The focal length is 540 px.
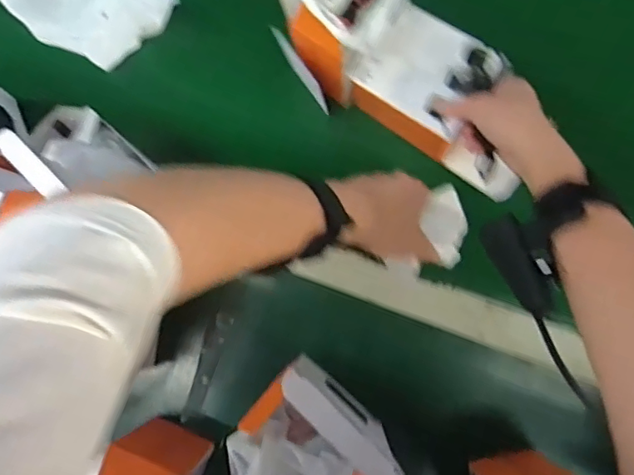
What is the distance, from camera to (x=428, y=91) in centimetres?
48.8

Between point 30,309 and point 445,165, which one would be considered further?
point 445,165

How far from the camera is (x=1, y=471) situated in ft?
0.46

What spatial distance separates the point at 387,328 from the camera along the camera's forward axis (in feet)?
1.82

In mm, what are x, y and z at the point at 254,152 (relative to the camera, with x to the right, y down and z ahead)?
(-71, -97, 603)

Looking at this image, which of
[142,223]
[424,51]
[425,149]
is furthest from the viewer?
[425,149]

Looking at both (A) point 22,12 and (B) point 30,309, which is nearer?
(B) point 30,309

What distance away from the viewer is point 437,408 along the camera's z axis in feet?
1.78

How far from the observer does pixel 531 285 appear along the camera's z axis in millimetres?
368

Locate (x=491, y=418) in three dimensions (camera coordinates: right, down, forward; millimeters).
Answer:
(164, 168, 533)

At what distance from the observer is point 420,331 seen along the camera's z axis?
0.55 metres

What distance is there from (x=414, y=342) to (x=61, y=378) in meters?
0.43

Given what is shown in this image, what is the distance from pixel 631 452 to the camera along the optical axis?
0.895 ft

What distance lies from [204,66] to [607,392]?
0.48m

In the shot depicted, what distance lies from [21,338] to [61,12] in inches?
20.53

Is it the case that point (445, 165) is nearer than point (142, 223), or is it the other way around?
point (142, 223)

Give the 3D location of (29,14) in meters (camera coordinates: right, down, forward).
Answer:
(-0.315, -0.245, 0.571)

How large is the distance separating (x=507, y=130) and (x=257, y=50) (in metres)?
0.29

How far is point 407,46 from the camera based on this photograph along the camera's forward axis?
498 mm

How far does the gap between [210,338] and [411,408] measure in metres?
0.20

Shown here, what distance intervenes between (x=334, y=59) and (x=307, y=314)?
0.25m

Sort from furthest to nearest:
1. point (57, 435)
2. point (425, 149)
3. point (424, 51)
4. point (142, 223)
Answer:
point (425, 149) > point (424, 51) > point (142, 223) > point (57, 435)

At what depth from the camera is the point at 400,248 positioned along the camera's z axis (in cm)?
45.6
